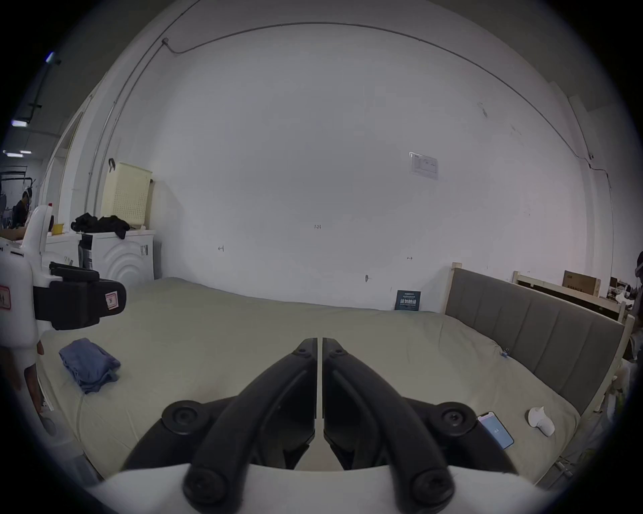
need distance the surface at [338, 148] to the surface at [471, 186]
Round it. -> about 102 centimetres
Tell me how far into the scene the surface at [429, 152] sits, measured from the camera. Round it. -> about 106 centimetres
Is the surface at [188, 336] in front of the surface at [338, 148], as seen from the camera? -> yes
how far is the surface at [429, 152] from the surface at [188, 336] in real life
Round it. -> about 168 centimetres
What is the true 3D distance from the surface at [466, 230] to the surface at [308, 116]? Round it. -> about 136 centimetres
Estimate how far from the lens the surface at [308, 116] is. Round it. -> about 106 centimetres
Give me the depth of the surface at [471, 186]. Round it. -> about 106 centimetres
